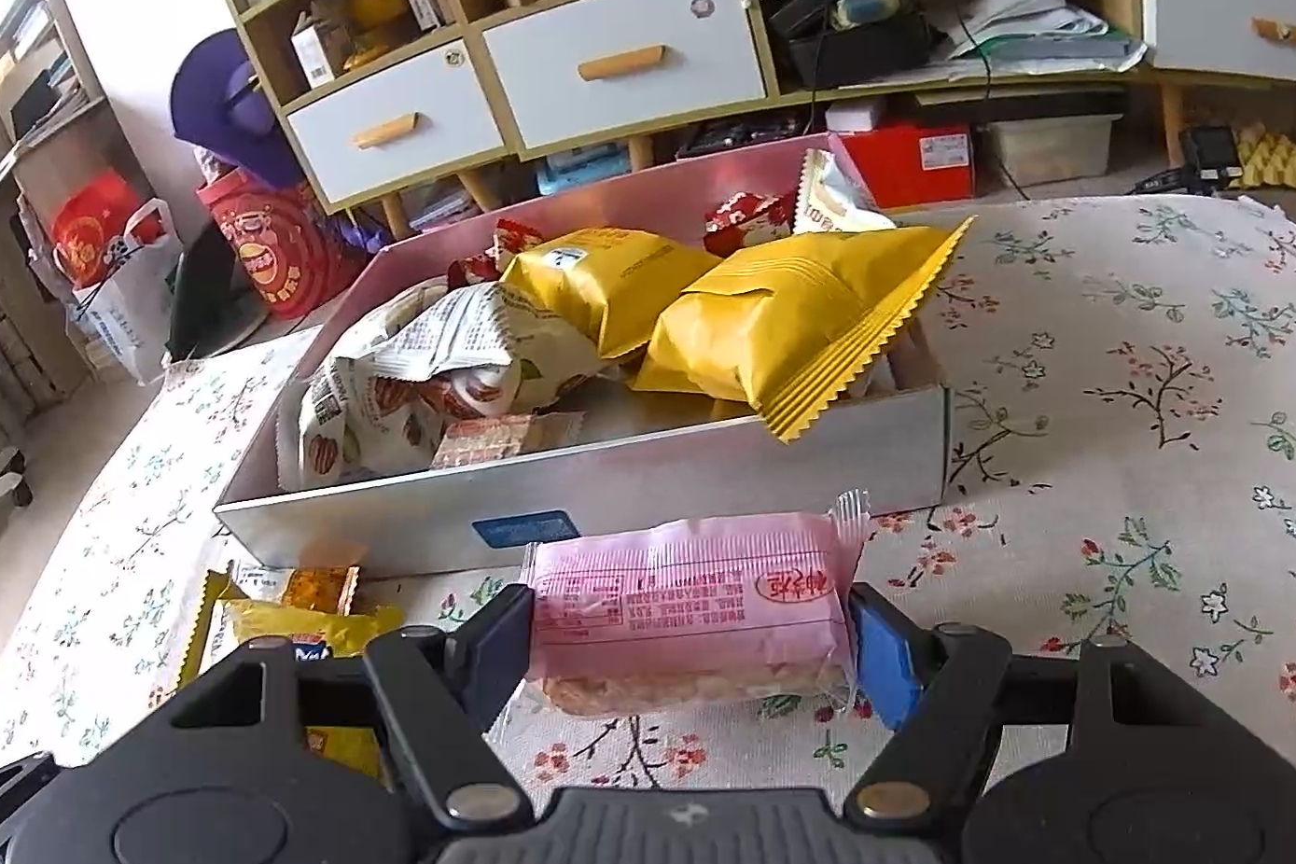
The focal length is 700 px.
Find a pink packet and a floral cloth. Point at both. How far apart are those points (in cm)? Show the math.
Pink packet: pixel (689, 609), depth ≈ 12.5 cm
Floral cloth: pixel (1197, 453), depth ≈ 17.9 cm
Gap across the image ≈ 16.5 cm
Depth gap = 17.9 − 12.5 = 5.4 cm
Straight-line distance = √(gap across the image² + depth gap²) = √(16.5² + 5.4²) = 17.4 cm
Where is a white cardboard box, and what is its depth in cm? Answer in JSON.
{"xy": [471, 517], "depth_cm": 20.1}
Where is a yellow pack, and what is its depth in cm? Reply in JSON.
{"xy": [777, 331], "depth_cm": 15.9}
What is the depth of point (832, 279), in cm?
16.3
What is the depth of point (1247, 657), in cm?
13.1
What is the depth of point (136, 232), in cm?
113.1
